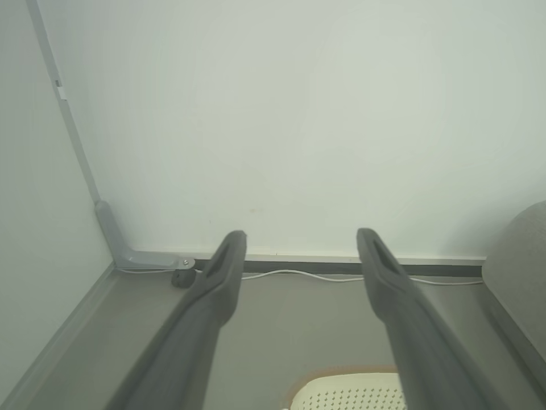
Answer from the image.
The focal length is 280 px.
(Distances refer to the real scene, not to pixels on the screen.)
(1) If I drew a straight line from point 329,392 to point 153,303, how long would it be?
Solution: 53.6 cm
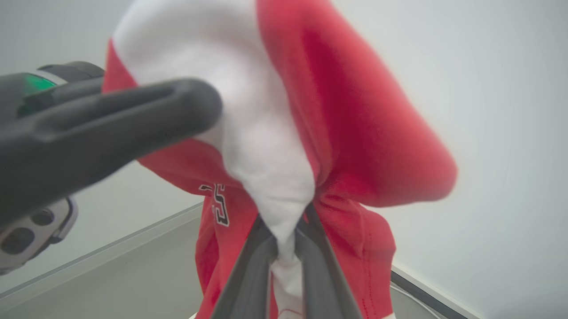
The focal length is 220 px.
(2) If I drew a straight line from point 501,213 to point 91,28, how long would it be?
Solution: 103.5 cm
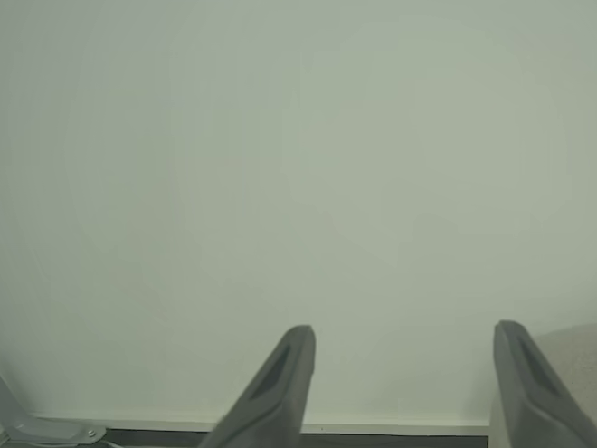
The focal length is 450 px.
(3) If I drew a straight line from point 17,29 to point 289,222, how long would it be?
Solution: 44.1 cm
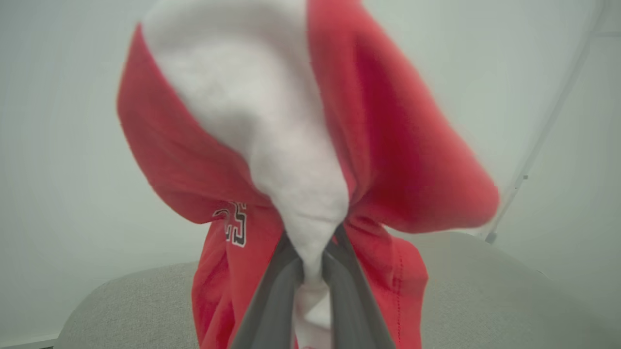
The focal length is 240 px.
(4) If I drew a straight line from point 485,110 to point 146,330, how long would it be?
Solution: 89.7 cm
